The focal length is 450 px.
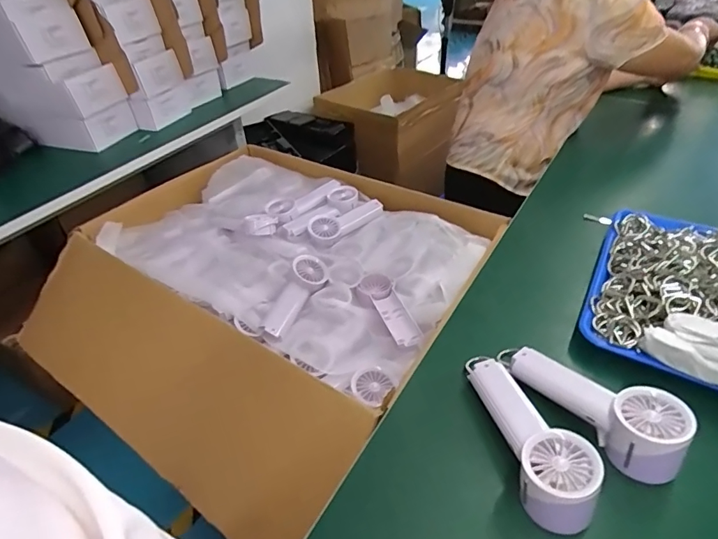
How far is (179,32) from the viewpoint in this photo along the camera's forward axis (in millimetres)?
1072

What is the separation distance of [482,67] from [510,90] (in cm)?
9.2

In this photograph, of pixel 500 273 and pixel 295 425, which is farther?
pixel 500 273

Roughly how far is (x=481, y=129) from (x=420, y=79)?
3.485 feet

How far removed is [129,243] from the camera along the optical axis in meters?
0.863

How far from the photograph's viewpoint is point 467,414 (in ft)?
1.627

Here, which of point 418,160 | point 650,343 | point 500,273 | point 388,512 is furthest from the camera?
point 418,160

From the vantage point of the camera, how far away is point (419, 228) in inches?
33.80

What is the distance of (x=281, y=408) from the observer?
0.529 meters

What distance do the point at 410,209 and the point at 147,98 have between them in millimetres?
698

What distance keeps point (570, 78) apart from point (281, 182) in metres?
0.657

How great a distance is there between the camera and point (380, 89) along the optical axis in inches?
76.98

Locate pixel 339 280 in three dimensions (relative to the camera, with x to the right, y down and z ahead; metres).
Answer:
(-0.033, 0.018, 0.773)

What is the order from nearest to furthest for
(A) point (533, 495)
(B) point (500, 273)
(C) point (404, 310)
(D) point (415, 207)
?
(A) point (533, 495)
(C) point (404, 310)
(D) point (415, 207)
(B) point (500, 273)

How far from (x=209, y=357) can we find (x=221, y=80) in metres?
0.958

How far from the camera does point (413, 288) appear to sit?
2.475ft

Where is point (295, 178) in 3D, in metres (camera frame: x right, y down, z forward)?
(-0.145, -0.205, 1.011)

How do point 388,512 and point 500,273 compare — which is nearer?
point 388,512

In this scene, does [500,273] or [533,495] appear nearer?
[533,495]

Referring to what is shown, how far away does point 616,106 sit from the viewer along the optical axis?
3.853 ft

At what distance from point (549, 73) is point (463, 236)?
430 millimetres

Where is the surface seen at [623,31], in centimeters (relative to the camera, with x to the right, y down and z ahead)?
(51.8, -46.5, 87.5)

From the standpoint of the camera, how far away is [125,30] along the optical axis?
3.251 ft
